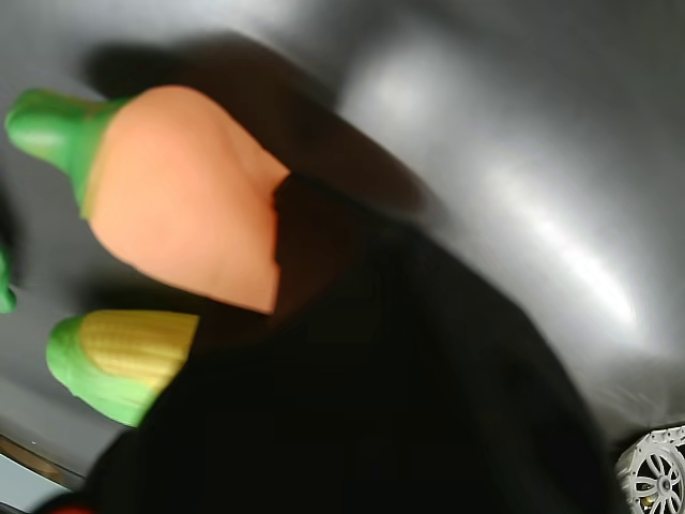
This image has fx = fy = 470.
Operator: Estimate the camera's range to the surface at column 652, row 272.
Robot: roughly 16.4 cm
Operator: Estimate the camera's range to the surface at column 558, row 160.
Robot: roughly 13.1 cm
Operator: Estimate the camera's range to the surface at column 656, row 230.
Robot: roughly 14.7 cm
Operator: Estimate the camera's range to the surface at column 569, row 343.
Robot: roughly 20.0 cm
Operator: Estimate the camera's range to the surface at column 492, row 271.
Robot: roughly 16.6 cm
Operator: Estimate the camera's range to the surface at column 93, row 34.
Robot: roughly 10.4 cm
